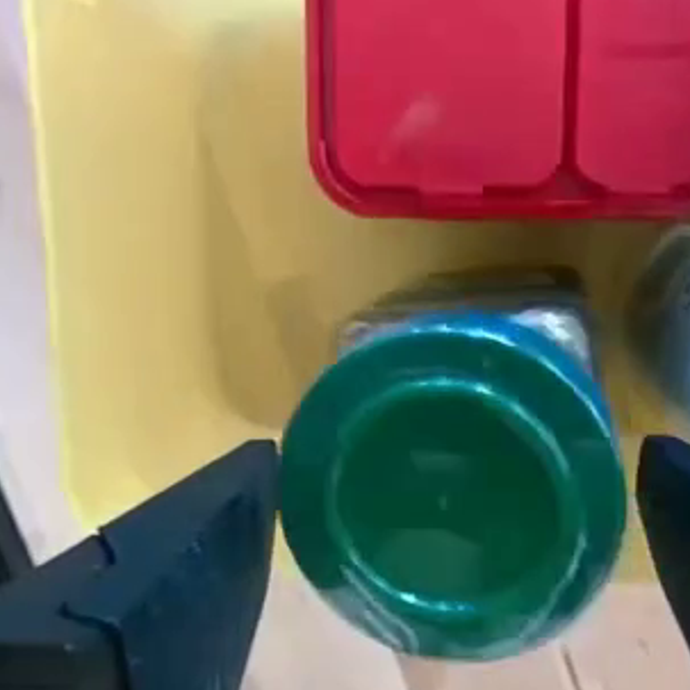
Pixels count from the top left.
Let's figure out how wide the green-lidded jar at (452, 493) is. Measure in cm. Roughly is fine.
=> 4 centimetres.
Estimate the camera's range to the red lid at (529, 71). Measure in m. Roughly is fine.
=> 0.11 metres.
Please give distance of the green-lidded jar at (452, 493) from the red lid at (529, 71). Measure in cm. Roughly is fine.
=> 6 centimetres.
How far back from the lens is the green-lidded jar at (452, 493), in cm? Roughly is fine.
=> 10 centimetres.
